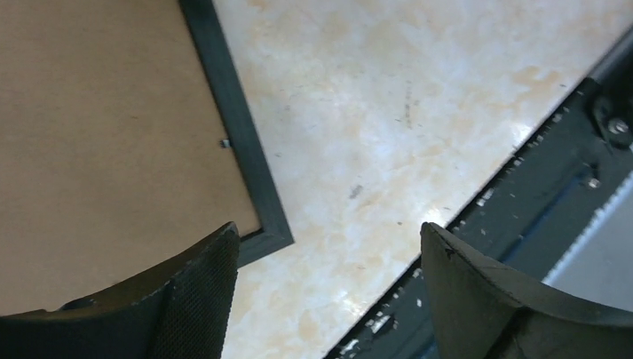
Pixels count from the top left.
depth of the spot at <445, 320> Looks like 4.6 inches.
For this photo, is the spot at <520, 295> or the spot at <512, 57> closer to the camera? The spot at <520, 295>, I think.
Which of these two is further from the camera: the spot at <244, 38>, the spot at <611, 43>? The spot at <611, 43> is deeper.
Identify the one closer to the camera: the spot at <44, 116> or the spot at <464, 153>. I'd say the spot at <44, 116>.
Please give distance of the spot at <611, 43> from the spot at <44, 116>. Estimated: 16.4 inches.
